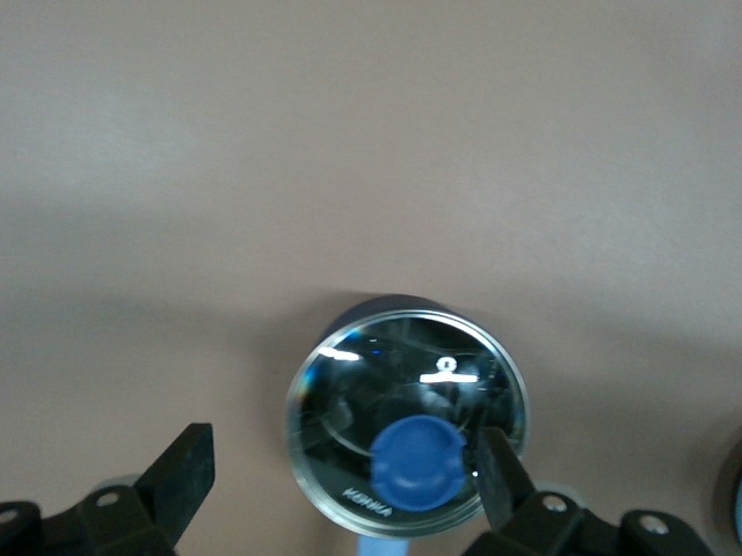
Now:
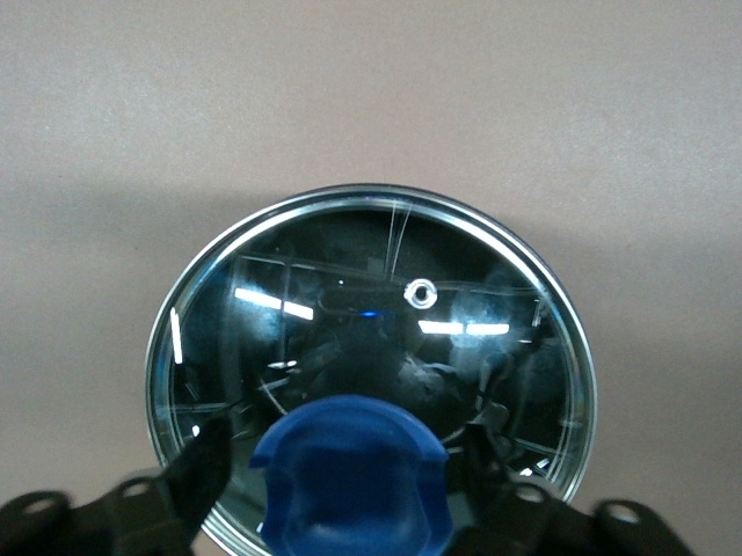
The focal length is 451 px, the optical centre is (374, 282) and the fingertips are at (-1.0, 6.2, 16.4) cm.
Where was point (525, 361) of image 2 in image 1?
[494, 405]
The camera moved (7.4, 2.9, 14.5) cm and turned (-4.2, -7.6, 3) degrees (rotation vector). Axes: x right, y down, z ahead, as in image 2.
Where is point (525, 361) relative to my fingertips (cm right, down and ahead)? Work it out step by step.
Match in image 1: (494, 405)
Lens distortion: small
Without the rotation = (494, 405) rotated by (4.2, 7.6, -3) degrees = (564, 367)
Shift in x = 564 - 525 = 39 px
Pixels from centre = 564 - 374 = 190 px
Depth = (focal length * move right - pixels from centre * move ahead) / shift = (451 * 7.4 - 190 * 14.5) / 39 = (3337.4 - 2755) / 39 = 582.4 / 39 = 14.9 cm
Right of the camera = (x - centre x) * depth / focal length = (525 - 374) * 14.9 / 451 = 5.0 cm
Down from the camera = (y - centre y) * depth / focal length = (361 - 282) * 14.9 / 451 = 2.6 cm
From the fingertips = (right, down, depth) - fingertips = (5.0, 2.6, 14.9) - (-1.0, 6.2, 16.4) = (6.0, -3.6, -1.5) cm
Between the fingers? no
